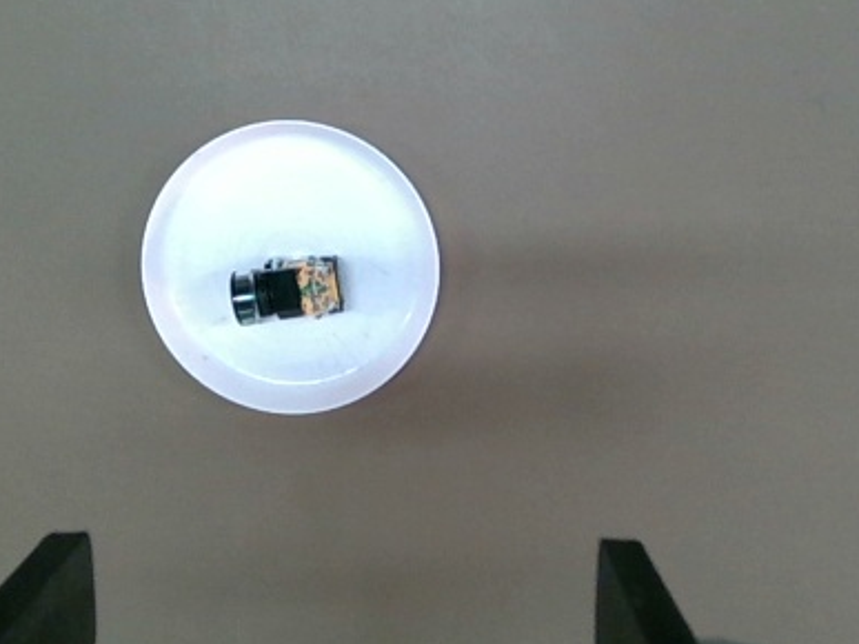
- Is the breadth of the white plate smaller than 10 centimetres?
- no
